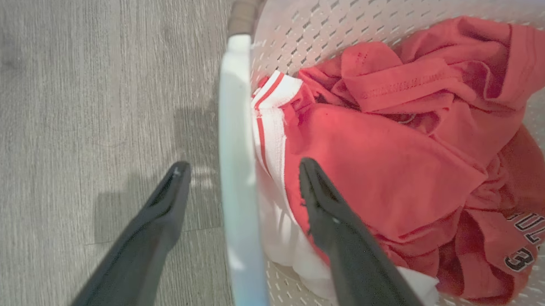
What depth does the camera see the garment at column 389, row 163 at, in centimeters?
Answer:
about 20.3 centimeters
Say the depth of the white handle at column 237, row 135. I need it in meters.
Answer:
about 0.083 meters
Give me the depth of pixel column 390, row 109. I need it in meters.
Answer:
about 0.205 meters
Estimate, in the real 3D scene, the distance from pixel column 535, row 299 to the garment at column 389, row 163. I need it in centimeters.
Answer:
about 13.7 centimeters
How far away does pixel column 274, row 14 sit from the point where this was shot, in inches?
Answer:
about 5.2 inches
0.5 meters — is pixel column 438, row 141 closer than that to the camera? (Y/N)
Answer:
Y
